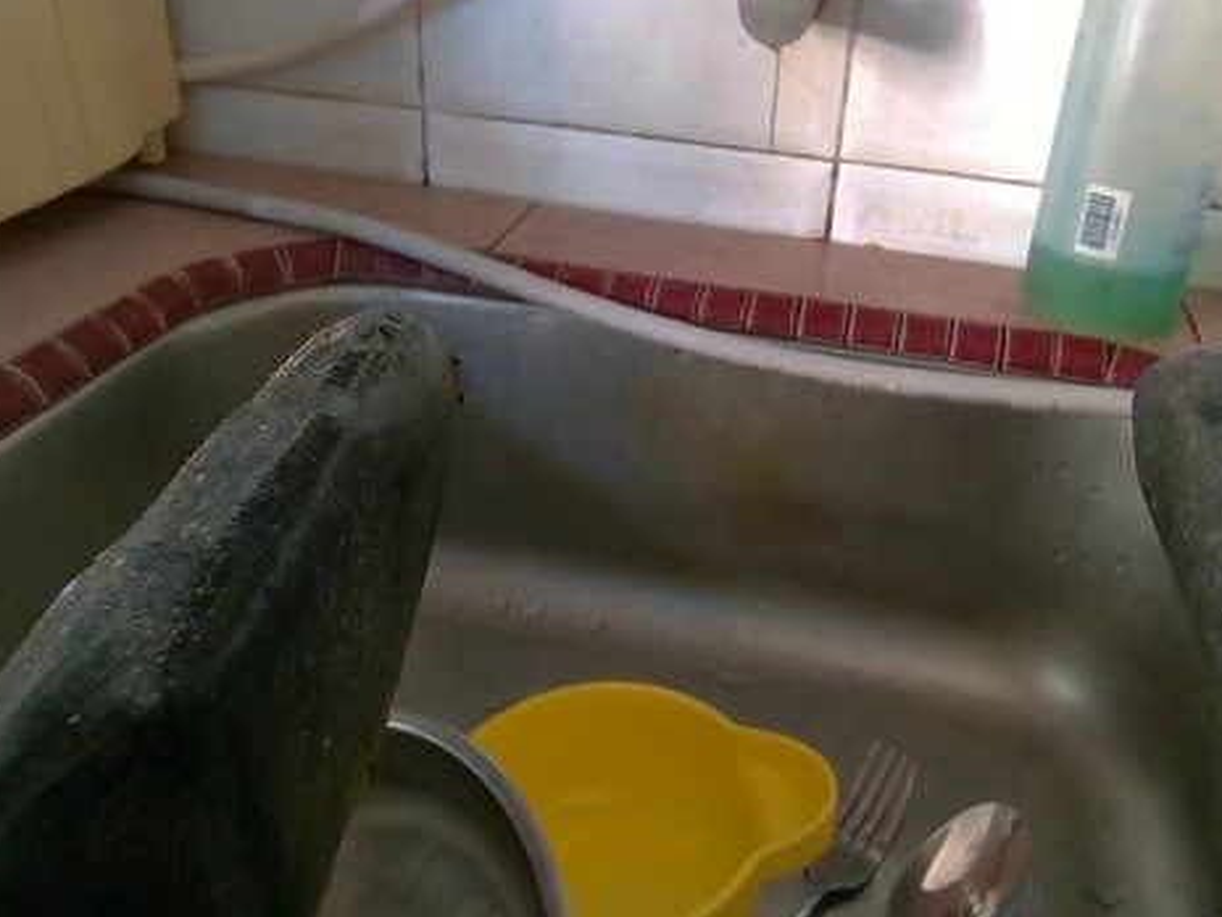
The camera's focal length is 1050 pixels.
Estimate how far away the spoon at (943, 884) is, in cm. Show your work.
Actual size ≈ 4.6 cm
Endpoints: (894, 884), (1025, 884)
Size in pixels = 1025 - 894 = 131 px
Depth = focal length * actual size / size in pixels = 1050 * 4.6 / 131 = 36.9 cm
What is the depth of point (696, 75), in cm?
45.5
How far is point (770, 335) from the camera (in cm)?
40.4
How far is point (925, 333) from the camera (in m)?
0.403
